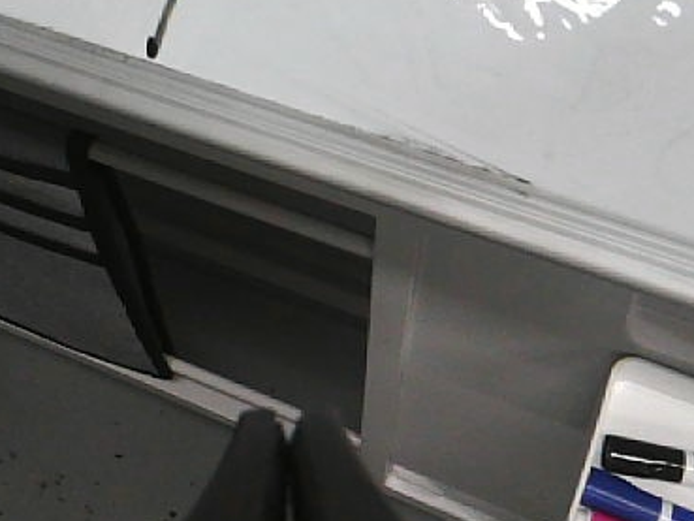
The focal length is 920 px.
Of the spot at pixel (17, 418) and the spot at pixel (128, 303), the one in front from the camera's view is the spot at pixel (128, 303).
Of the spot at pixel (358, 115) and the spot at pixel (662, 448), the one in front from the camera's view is the spot at pixel (358, 115).
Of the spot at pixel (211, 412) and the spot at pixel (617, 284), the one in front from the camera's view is the spot at pixel (617, 284).
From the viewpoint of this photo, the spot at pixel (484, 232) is 285 mm away.
